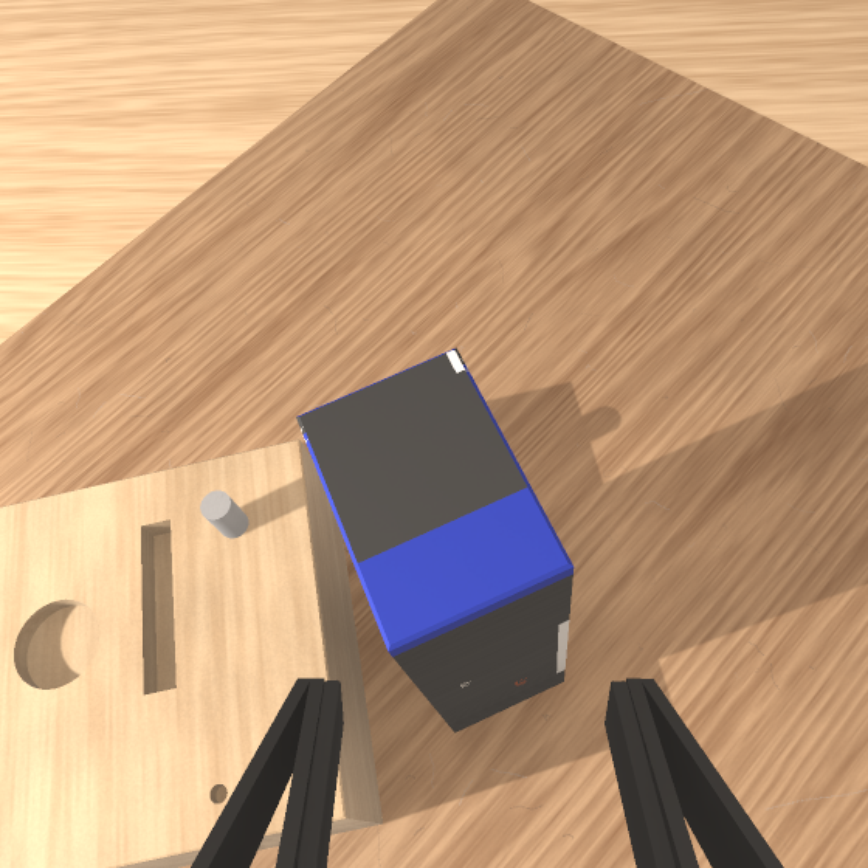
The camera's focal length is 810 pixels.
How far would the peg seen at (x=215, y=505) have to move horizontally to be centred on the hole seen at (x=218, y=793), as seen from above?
3in
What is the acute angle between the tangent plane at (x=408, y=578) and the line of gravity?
90 degrees
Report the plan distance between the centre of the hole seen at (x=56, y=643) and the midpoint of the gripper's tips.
5in
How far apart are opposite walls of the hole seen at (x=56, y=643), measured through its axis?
1in
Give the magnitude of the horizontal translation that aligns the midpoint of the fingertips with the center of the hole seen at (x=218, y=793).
3in
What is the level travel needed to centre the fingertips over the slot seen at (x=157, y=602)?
4in
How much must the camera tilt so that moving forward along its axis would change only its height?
28 degrees
